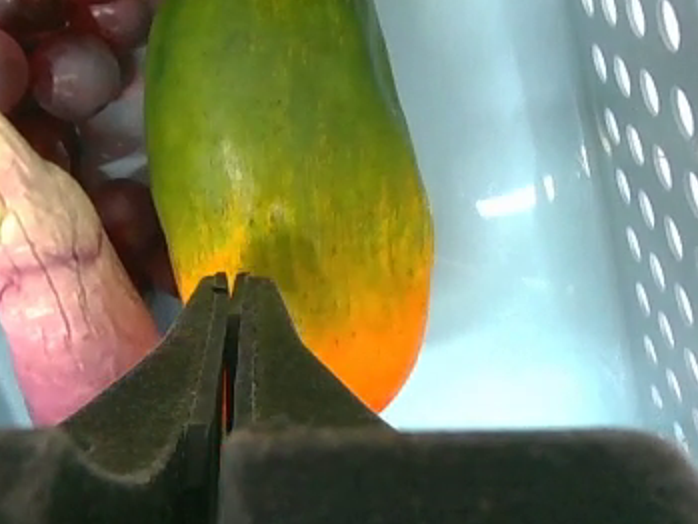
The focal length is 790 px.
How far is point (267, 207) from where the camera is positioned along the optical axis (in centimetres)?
14.9

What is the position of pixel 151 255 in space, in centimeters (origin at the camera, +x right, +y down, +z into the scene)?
(-5.0, -0.2, 19.3)

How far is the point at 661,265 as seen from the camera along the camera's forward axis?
173 mm

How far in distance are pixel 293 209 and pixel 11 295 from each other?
62 mm

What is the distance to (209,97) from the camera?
151 millimetres

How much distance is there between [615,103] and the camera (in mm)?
172

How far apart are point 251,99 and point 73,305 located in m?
0.057

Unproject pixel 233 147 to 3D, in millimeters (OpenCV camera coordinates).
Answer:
(-22, -22, 149)

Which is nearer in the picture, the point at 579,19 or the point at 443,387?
the point at 579,19

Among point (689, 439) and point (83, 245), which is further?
point (689, 439)

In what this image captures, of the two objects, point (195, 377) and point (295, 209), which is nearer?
point (195, 377)

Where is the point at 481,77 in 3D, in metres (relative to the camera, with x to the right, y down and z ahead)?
(0.033, -0.047, 0.198)

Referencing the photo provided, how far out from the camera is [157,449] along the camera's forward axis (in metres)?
0.072

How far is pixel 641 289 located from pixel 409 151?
0.234 feet

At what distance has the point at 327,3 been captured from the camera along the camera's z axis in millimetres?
157

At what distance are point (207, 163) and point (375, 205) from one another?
3.4cm

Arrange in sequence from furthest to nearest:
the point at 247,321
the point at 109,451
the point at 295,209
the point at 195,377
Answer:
the point at 295,209
the point at 247,321
the point at 195,377
the point at 109,451

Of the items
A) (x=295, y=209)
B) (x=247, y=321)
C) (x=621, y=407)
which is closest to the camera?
(x=247, y=321)

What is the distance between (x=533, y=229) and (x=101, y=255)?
0.373 feet

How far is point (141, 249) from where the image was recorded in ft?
0.624

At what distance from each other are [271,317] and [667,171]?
82 mm

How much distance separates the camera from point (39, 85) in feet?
0.549

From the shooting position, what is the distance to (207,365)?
0.099 m
